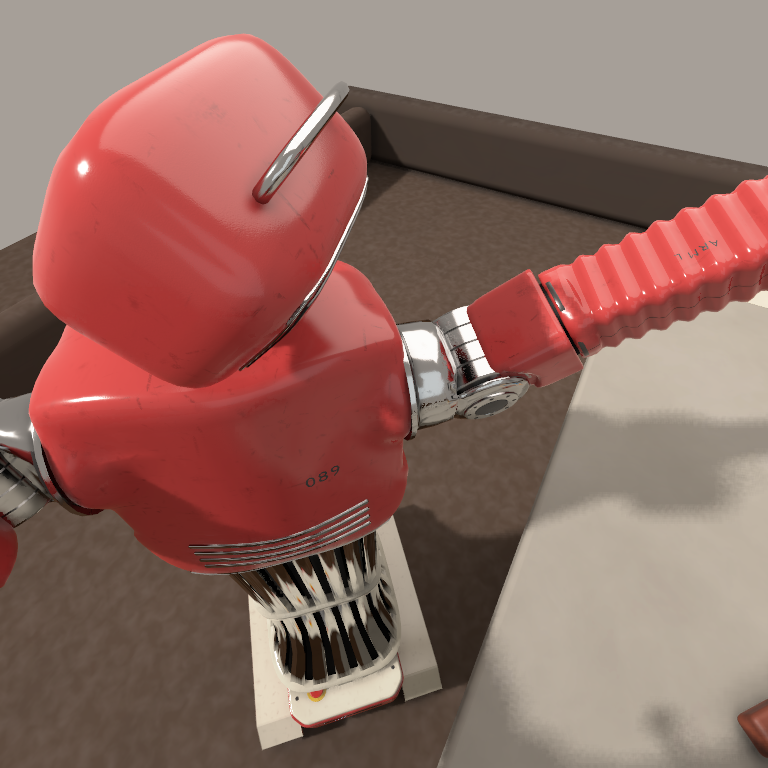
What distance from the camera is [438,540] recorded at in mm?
1479

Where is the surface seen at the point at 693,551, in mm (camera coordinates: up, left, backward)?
(-267, -493, -675)

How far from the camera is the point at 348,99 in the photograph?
3.107 meters

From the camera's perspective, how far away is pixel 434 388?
0.400 metres

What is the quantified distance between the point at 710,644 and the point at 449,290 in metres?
1.969

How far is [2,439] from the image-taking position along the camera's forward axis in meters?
0.342

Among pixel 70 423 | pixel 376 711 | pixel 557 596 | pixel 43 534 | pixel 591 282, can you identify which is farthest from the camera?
pixel 43 534

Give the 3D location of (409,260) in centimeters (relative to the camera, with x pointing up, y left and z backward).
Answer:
(73.8, -15.2, -252.9)

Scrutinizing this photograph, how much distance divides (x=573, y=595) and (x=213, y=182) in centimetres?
70.5

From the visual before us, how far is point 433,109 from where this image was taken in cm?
288.9

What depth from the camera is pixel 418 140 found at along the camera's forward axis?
3.042m

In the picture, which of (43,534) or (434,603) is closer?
(434,603)

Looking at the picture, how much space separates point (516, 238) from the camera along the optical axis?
2679 mm

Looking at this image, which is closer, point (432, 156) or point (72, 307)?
point (72, 307)

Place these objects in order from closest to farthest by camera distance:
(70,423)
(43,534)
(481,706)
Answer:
1. (70,423)
2. (481,706)
3. (43,534)

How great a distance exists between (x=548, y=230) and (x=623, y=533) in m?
2.483

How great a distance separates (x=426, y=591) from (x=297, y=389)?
4.098 ft

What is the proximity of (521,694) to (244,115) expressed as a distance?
690 millimetres

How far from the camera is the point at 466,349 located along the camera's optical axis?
41.7cm

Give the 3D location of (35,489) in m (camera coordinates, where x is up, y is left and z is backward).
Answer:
(-0.097, 0.319, -0.388)

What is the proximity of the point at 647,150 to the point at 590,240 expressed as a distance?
21.66 inches

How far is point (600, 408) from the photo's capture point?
85.2cm

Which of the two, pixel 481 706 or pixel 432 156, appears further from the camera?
pixel 432 156
